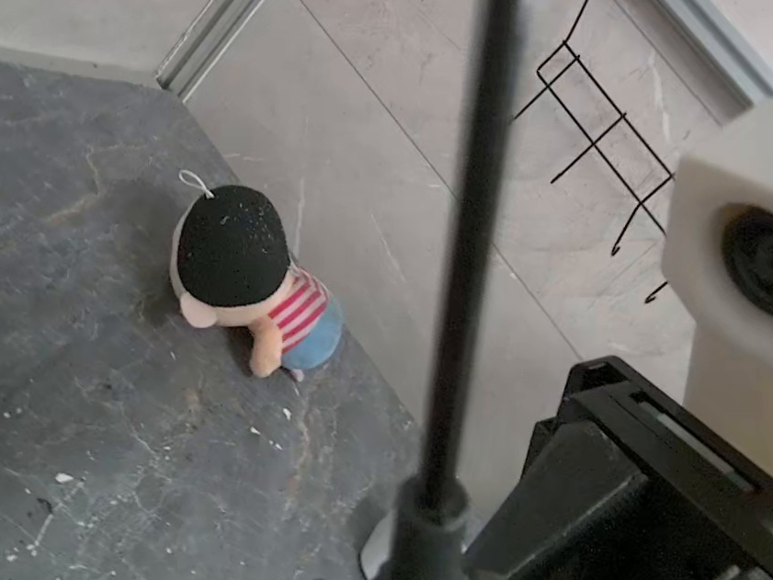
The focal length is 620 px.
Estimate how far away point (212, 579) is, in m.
0.387
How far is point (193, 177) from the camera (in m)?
0.678
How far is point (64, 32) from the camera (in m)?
0.618
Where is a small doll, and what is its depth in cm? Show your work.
Location: (240, 281)
Edges: (191, 205), (302, 372)
Size in the image = √((302 - 191)² + (372 - 205)²) = 201 px
Actual size ≈ 16.7 cm
Depth = focal length · actual size / size in the image = 620 · 16.7 / 201 = 51.5 cm
